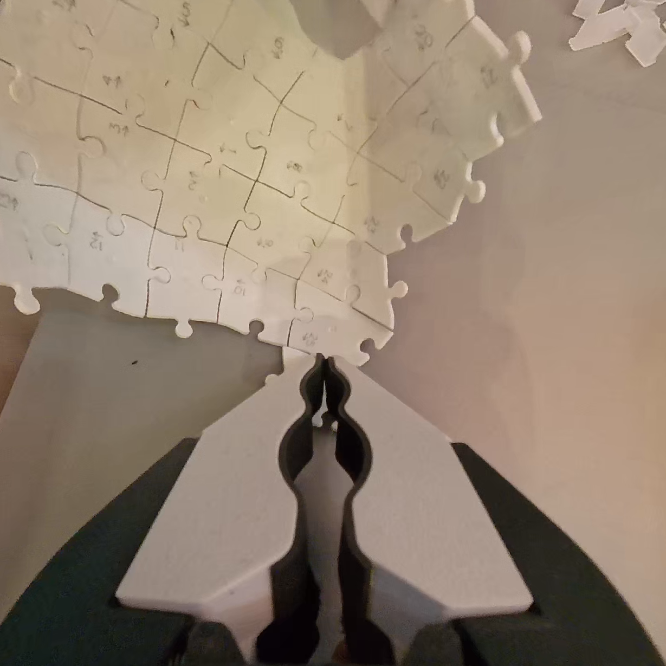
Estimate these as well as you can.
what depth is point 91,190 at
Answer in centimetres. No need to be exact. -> 13
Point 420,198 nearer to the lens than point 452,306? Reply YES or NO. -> YES
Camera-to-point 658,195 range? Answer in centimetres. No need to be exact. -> 20
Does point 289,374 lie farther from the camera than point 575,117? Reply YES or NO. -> NO
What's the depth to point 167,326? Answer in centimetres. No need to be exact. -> 16
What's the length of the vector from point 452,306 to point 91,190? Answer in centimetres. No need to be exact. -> 12
